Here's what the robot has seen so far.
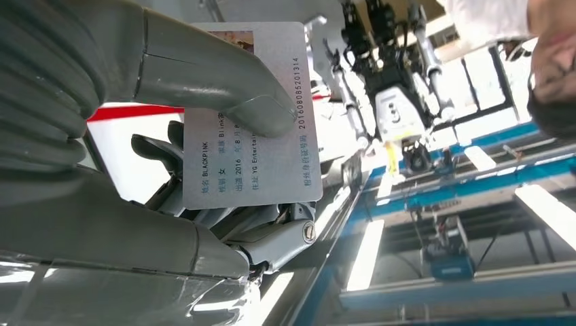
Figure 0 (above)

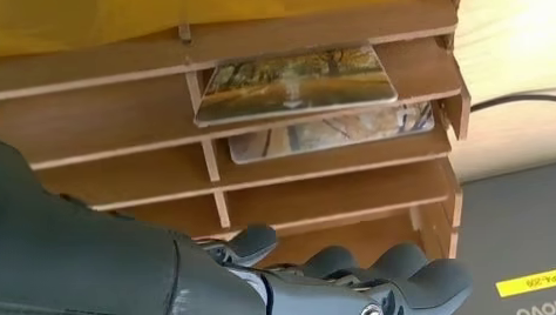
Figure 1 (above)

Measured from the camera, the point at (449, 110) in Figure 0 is 1.79 m away.
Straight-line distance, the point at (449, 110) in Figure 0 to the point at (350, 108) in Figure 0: 0.65 m.
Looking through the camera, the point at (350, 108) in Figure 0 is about 2.15 m away.
